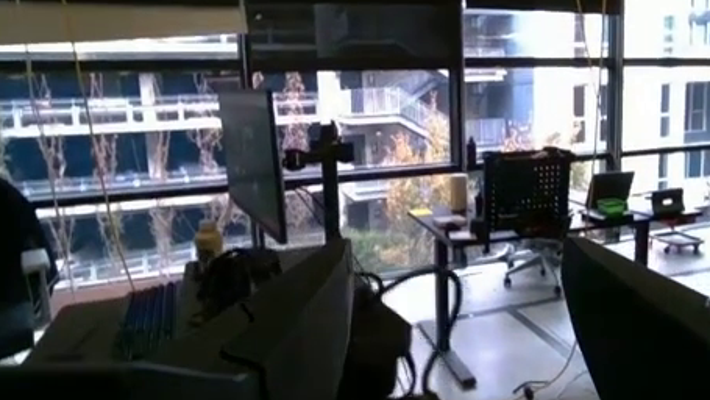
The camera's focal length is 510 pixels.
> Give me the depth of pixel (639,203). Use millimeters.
Maybe 2780 millimeters.
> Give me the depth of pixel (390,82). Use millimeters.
Maybe 3762 millimeters.
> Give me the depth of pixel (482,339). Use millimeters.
Maybe 3016 millimeters.
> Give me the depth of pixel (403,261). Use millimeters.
Maybe 4040 millimeters.
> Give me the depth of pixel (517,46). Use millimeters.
Maybe 3939 millimeters.
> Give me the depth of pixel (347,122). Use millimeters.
Maybe 3766 millimeters.
